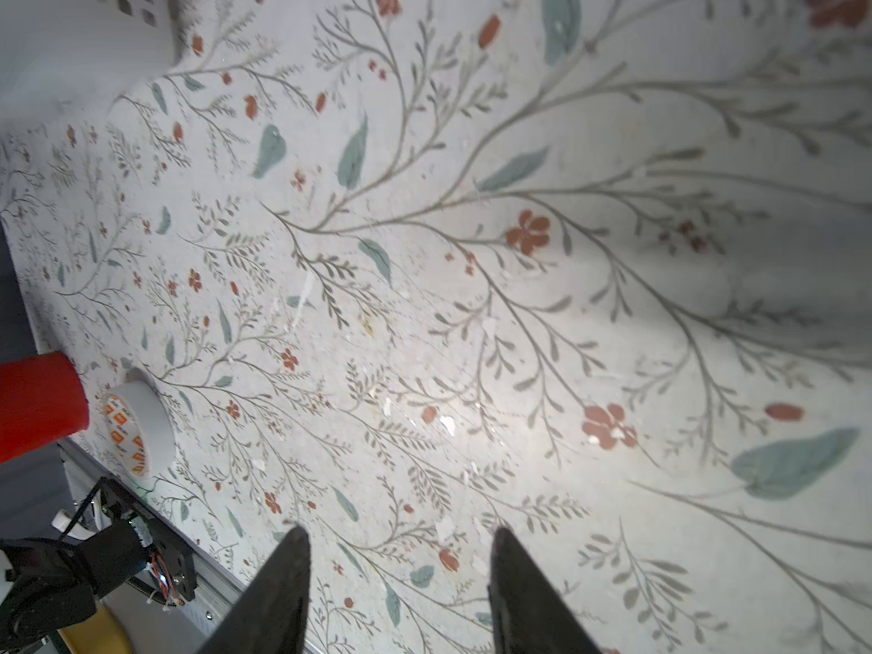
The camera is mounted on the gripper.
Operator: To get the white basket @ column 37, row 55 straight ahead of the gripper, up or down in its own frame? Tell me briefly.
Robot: Move up.
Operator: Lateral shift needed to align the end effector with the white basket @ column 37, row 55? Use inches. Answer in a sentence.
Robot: In the left-right direction, the white basket @ column 37, row 55 is displaced from the claw by 6.2 inches left.
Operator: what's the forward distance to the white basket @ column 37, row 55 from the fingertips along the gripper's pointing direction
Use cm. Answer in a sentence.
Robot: In the pointing direction, the distance still to close between the jaws and the white basket @ column 37, row 55 is 14.2 centimetres.
